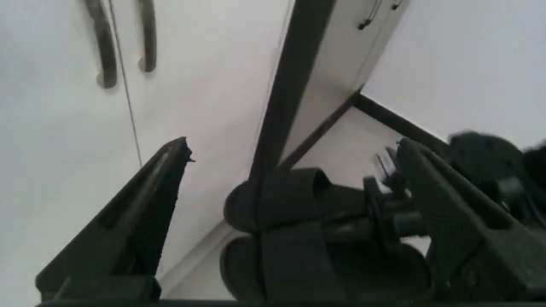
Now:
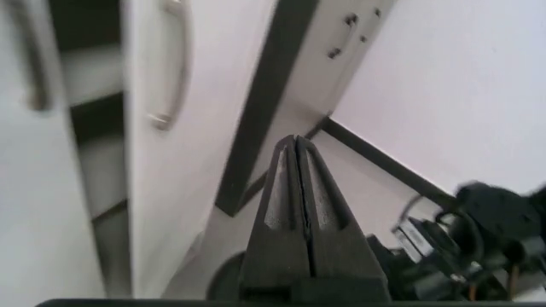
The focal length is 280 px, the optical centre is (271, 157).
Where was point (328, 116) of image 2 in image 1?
[359, 91]
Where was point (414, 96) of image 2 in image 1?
[451, 64]
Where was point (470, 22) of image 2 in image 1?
out of view
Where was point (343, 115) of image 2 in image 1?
[374, 88]
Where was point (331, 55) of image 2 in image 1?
[360, 27]
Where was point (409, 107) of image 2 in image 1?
[445, 76]
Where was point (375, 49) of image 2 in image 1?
[408, 17]
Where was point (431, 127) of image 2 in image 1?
[470, 96]
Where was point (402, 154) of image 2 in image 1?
[438, 127]
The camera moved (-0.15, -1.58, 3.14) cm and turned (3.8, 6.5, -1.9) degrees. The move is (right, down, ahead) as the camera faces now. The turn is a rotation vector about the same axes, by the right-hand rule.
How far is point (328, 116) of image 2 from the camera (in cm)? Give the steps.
Same point in image 1: (359, 91)
Lens distortion: small
Corrected for the turn = (359, 91) rotated by (-3.8, -6.5, 1.9) degrees = (326, 114)
Shift in x = 326 - 328 = -2 px, too small to triangulate
Depth by eye ≈ 132.9 cm
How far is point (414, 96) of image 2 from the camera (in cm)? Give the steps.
Same point in image 1: (451, 64)
Lens distortion: small
Corrected for the turn = (451, 64) rotated by (-3.8, -6.5, 1.9) degrees = (409, 94)
Shift in x = 409 - 414 = -5 px, too small to triangulate
Depth by eye ≈ 110.7 cm
